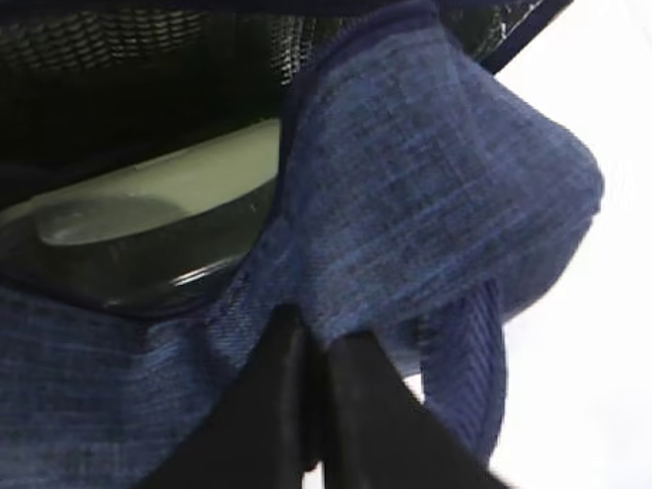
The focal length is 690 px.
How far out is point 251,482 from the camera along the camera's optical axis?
0.070 metres

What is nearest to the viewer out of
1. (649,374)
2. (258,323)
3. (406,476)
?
(406,476)

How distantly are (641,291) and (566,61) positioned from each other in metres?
0.147

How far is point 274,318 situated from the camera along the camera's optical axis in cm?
11.0

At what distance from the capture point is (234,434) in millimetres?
80

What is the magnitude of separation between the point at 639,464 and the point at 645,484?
0.011 meters

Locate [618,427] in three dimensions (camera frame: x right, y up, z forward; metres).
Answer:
(0.163, -0.102, 0.399)

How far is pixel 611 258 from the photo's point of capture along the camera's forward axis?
41.6 centimetres

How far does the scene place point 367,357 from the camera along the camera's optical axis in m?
0.097

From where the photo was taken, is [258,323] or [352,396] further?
[258,323]

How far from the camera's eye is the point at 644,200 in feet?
1.414

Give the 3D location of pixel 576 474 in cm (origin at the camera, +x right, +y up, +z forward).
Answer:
(13.4, -12.3, 38.5)

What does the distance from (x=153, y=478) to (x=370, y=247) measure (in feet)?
0.176

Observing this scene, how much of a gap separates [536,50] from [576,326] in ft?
0.552

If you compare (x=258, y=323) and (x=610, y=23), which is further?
(x=610, y=23)

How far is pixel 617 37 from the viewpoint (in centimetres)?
44.7

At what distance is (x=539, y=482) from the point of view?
37.8 cm

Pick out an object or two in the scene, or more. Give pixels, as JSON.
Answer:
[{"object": "pale sage-green lid", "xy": [169, 210]}]
